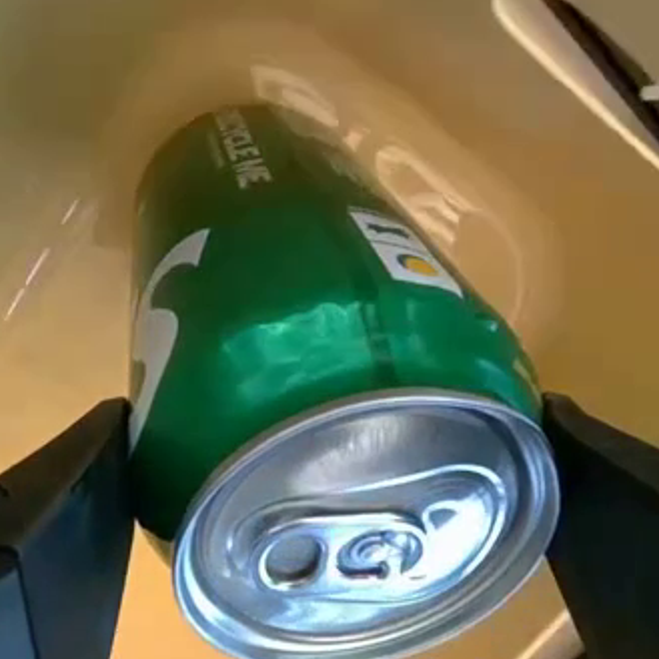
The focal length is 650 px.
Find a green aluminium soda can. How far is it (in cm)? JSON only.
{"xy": [347, 481], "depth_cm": 8.5}
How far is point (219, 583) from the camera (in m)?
0.088
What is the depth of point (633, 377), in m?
0.173
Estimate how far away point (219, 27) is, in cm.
16.7
